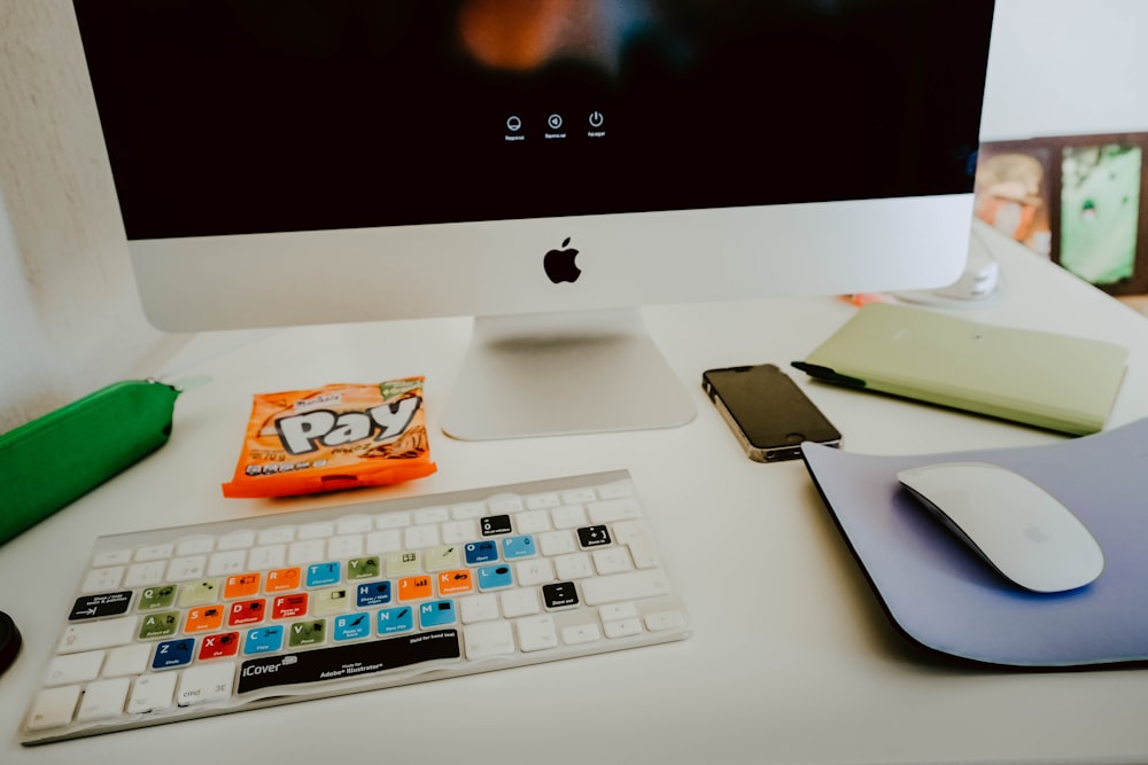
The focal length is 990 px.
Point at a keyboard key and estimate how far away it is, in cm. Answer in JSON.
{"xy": [625, 587], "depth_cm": 42.6}
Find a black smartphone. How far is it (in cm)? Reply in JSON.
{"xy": [767, 412], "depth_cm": 56.1}
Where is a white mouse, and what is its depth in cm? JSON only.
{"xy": [1009, 524], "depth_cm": 42.7}
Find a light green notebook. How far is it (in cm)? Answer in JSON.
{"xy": [975, 367], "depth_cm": 58.7}
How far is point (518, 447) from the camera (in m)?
0.546
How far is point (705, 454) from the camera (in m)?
0.536
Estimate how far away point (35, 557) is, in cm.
46.8
